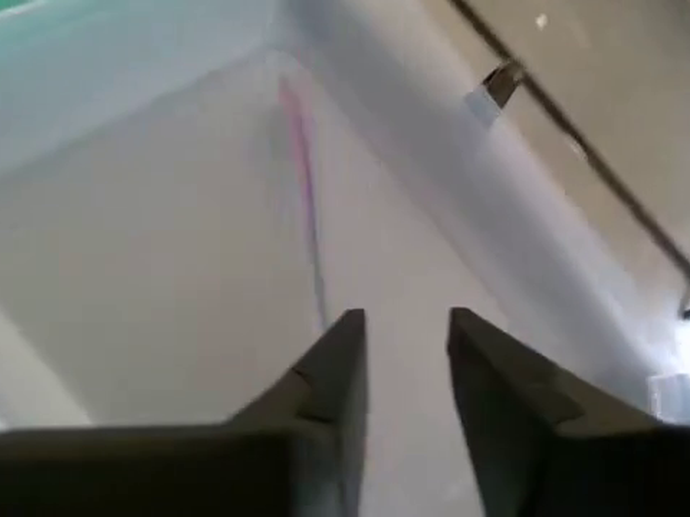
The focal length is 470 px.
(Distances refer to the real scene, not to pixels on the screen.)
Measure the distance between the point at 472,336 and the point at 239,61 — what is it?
0.613 ft

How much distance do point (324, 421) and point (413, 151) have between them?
0.190 meters

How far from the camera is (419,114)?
221mm

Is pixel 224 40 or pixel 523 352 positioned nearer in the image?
pixel 523 352

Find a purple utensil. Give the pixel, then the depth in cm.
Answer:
(304, 187), 21.4 cm

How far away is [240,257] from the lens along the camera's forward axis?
197 millimetres

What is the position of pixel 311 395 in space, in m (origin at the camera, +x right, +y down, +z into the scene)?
(-0.005, 0.019, 0.066)

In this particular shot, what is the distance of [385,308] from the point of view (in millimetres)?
214

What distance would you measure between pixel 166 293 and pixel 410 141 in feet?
0.436

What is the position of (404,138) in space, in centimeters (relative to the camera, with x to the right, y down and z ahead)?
(3.0, -5.9, 22.9)

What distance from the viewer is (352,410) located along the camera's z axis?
0.238 feet

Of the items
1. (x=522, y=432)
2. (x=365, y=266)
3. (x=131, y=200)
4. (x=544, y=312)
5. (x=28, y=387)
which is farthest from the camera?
(x=544, y=312)

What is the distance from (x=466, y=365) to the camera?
0.088 meters

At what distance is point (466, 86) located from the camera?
21.4cm

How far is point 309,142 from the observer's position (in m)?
0.221

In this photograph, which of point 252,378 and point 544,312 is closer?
point 252,378

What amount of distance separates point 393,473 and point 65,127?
0.196 m

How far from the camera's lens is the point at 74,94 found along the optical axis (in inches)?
7.57
